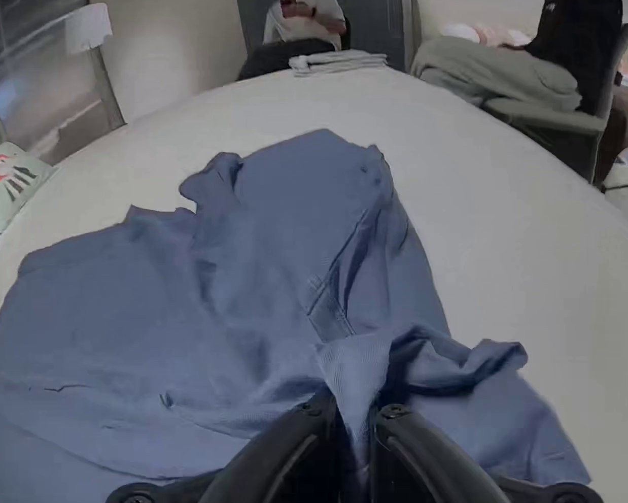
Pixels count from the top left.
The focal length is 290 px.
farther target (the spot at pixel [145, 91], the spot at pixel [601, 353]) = spot at pixel [145, 91]
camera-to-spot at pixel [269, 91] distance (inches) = 28.4
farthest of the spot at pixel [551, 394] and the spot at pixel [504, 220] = spot at pixel [504, 220]
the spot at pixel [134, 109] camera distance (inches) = 90.0
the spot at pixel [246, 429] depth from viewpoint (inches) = 5.0
